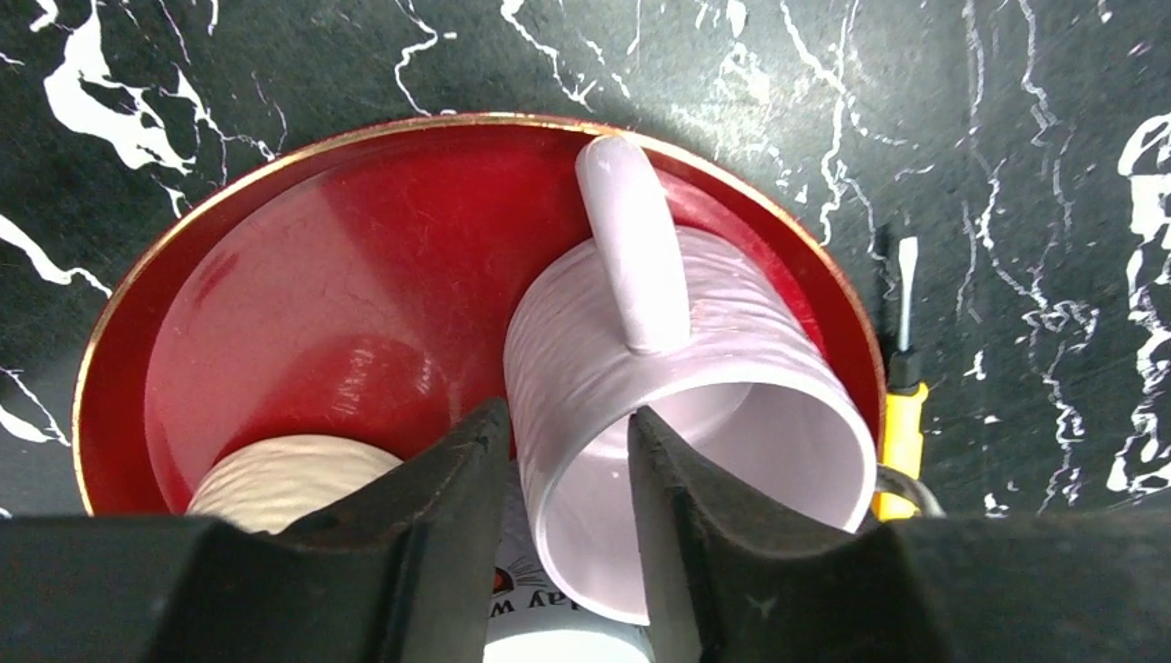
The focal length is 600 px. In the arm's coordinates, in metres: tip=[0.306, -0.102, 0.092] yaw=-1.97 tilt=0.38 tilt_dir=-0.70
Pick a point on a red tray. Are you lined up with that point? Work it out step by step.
Red tray: pixel (307, 316)
Spot straight below the gripper: (565, 408)
Offset right in the picture ≈ -0.083 m
Offset up in the picture ≈ -0.008 m (as if seen from straight overhead; perspective puts the point's pixel above the landing spot)
Picture right, in the arm's axes = (cos(yaw), sin(yaw)) = (cos(-1.97), sin(-1.97)) = (-0.389, -0.921)
Picture up, in the arm's axes = (-sin(yaw), cos(yaw)) = (0.921, -0.389)
Move = offset right × picture right + offset up × picture up = -0.083 × (-0.389, -0.921) + (-0.008) × (0.921, -0.389) = (0.025, 0.080) m
New position = tip + move = (0.306, -0.102) + (0.025, 0.080) = (0.331, -0.022) m
Length of the move = √(0.025² + 0.080²) = 0.084 m
Lined up (within 0.02 m)? 0.084 ≥ 0.02, so no
